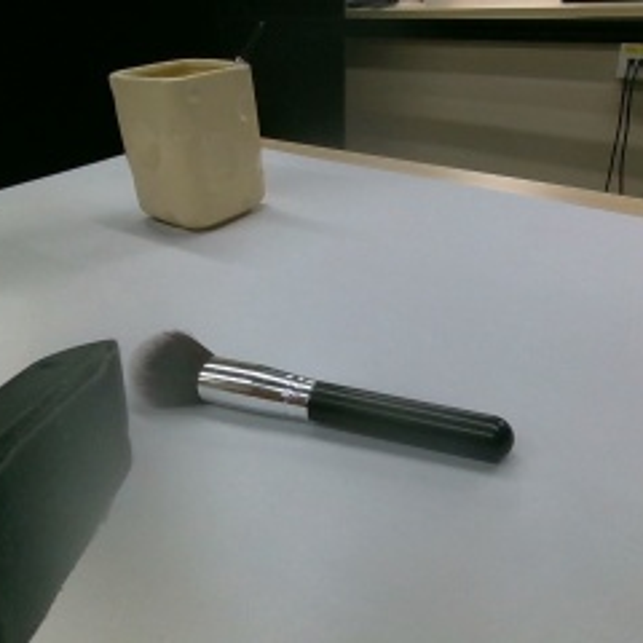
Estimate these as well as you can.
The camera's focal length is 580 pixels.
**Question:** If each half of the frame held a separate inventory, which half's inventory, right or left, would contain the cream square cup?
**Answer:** left

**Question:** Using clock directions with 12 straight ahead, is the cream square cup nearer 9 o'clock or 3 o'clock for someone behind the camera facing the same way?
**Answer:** 9 o'clock

